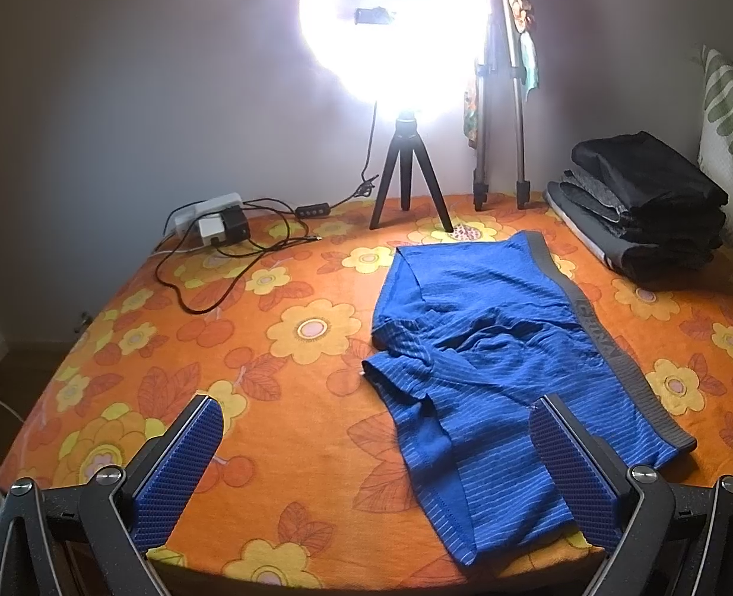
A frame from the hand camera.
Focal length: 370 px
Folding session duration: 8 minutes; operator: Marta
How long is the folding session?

8 minutes

From where the camera is, is the spot at <338, 316> the more distant one compared to the grey waistband at <612, 352>? Return JSON.

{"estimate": true}

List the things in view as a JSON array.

["blue garment", "flowered table cover", "bright light", "small black tripod", "taller stand", "black cables", "white plug or adapter", "stack of dark folded fabric", "gripper fingers"]

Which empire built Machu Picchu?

The Inca Empire built Machu Picchu.

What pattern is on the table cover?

It has a print of flowers, leaves and round fruit-like shapes.

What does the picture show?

A gripper reaches over a table where a blue garment lies near a bright light on a tripod, some cables and a pile of dark folded fabric.

Between the spot at <551, 520> and the spot at <375, 324>, what's closest to the camera? Return JSON.

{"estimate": "spot at <551, 520>"}

Now find how far the spot at <586, 196> is from the grey waistband at <612, 352>. Measure in centimeters. Round it. Return JSON.

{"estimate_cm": 30}

